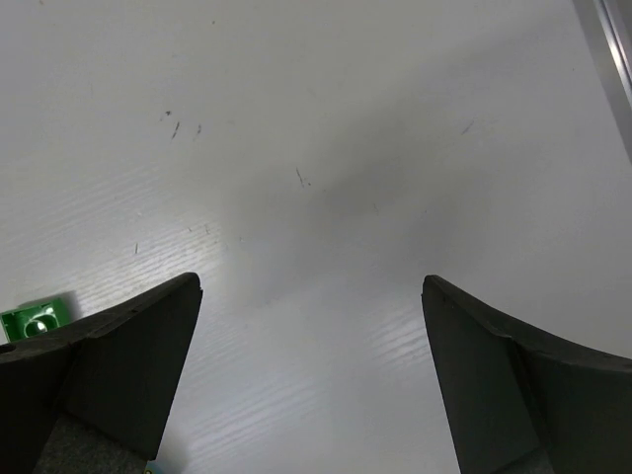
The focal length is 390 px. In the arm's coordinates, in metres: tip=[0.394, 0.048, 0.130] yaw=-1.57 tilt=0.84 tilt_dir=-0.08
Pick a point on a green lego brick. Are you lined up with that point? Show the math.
Green lego brick: pixel (23, 323)
Where the gripper would land, going straight down: (301, 255)
Error right in the picture ≈ -0.172 m
Error up in the picture ≈ -0.041 m
Picture right, in the arm's axes = (cos(yaw), sin(yaw)) = (cos(-1.57), sin(-1.57)) = (0.001, -1.000)
Picture up, in the arm's axes = (-sin(yaw), cos(yaw)) = (1.000, 0.001)
Move = error right × picture right + error up × picture up = -0.172 × (0.001, -1.000) + (-0.041) × (1.000, 0.001) = (-0.041, 0.172) m
Goal = tip + move = (0.394, 0.048) + (-0.041, 0.172) = (0.353, 0.220) m
Distance to move = √((-0.041)² + 0.172²) = 0.177 m
Lined up (within 0.02 m)? 0.177 ≥ 0.02, so no
